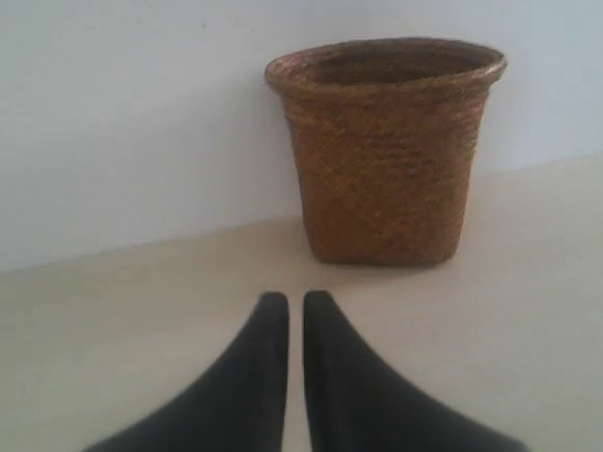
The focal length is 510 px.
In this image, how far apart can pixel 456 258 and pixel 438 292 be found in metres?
0.070

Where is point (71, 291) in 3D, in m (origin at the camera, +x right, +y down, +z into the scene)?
(-0.276, 0.079, 0.617)

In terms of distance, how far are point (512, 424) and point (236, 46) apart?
1.584 ft

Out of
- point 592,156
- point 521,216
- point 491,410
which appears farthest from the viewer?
point 592,156

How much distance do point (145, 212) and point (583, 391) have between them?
0.528 m

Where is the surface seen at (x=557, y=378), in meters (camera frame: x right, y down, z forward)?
(0.216, 0.129, 0.441)

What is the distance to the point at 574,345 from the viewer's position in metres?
0.473

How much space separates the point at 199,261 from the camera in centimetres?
65.8

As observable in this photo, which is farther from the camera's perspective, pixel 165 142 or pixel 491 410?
pixel 165 142

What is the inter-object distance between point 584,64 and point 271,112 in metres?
0.471

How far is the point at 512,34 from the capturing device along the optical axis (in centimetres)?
69.6

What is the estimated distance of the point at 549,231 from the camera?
651 millimetres

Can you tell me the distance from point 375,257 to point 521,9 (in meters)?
0.399

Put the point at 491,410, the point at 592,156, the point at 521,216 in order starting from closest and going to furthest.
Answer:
the point at 491,410 < the point at 521,216 < the point at 592,156

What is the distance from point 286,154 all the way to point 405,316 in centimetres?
28.1

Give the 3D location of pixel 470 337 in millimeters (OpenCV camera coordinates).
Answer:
(162, 107, 497)

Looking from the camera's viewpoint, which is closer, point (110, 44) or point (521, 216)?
point (110, 44)

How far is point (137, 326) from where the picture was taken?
54.8 centimetres

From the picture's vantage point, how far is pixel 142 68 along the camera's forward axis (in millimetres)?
589

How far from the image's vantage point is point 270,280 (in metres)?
0.608

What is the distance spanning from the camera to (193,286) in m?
0.608

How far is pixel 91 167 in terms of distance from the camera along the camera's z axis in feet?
2.066

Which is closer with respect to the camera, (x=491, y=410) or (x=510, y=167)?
(x=491, y=410)
